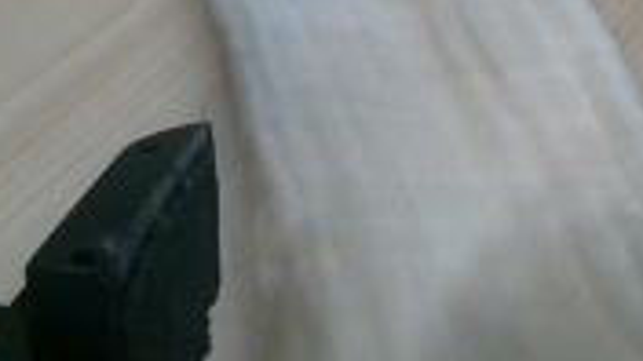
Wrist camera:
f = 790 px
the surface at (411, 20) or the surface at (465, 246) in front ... The surface at (465, 246).
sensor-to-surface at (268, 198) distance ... 14.2 centimetres.
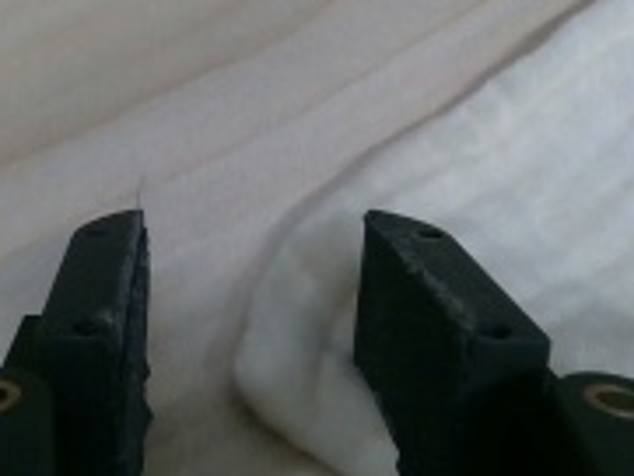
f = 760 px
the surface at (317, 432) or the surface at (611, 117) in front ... The surface at (317, 432).
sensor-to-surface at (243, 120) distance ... 12.4 centimetres.
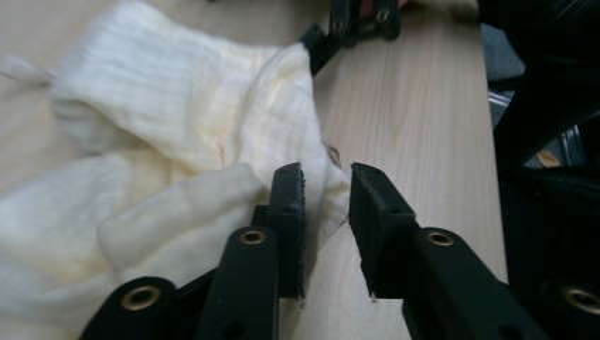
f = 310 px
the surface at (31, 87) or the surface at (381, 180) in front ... The surface at (381, 180).
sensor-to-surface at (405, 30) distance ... 24.6 centimetres.
